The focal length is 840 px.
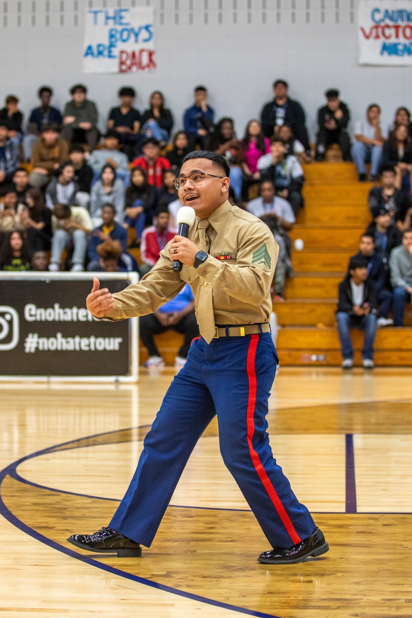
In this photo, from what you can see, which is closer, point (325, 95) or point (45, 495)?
point (45, 495)

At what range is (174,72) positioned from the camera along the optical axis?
16.2 m

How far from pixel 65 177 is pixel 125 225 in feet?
4.98

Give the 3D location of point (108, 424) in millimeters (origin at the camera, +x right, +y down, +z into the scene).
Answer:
(-821, 969, 7000)

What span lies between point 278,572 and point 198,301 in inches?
45.5

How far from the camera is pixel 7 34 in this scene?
16.4m

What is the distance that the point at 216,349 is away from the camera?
3.50 metres

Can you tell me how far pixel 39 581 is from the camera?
3.29 m

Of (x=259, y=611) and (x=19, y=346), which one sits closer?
(x=259, y=611)

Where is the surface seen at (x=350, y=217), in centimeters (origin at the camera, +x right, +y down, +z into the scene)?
(239, -151, 1384)

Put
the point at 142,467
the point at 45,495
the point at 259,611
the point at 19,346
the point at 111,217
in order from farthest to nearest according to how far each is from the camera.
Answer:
1. the point at 111,217
2. the point at 19,346
3. the point at 45,495
4. the point at 142,467
5. the point at 259,611

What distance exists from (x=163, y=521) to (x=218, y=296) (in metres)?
1.40

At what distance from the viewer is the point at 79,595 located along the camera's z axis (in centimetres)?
313

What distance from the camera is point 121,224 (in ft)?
42.2

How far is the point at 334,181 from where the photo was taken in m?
14.6

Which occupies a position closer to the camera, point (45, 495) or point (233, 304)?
point (233, 304)

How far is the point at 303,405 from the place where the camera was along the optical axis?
316 inches

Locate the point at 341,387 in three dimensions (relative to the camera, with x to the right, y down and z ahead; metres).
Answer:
(1.52, 0.88, 9.39)

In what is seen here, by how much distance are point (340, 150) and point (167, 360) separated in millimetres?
5979

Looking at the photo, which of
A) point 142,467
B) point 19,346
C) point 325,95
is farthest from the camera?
point 325,95

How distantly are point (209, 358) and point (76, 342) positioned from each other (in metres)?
6.12

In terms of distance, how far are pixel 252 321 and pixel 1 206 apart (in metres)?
9.91

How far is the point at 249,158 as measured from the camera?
14.1 meters
